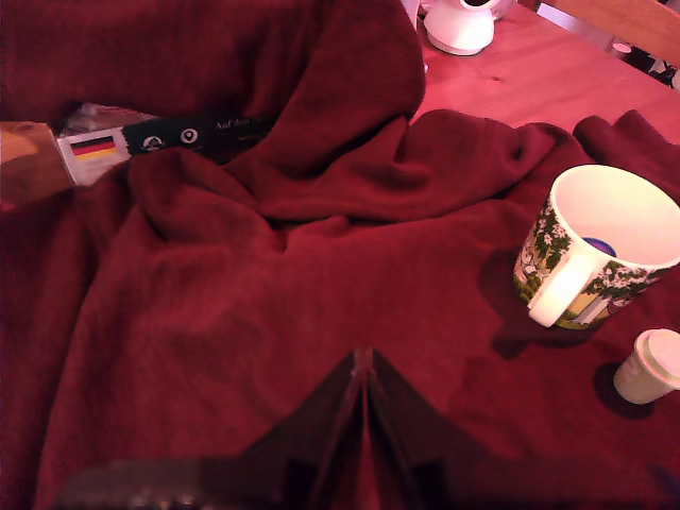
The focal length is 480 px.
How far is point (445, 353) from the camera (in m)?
0.298
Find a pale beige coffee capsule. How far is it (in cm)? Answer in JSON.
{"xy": [650, 367], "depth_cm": 26.9}
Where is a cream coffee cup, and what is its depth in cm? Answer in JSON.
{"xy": [547, 242], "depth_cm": 29.4}
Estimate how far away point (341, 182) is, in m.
0.370
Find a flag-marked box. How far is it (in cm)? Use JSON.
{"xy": [95, 147], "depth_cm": 32.6}
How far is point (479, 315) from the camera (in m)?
0.320
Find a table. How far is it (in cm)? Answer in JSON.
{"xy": [245, 318], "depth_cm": 29.5}
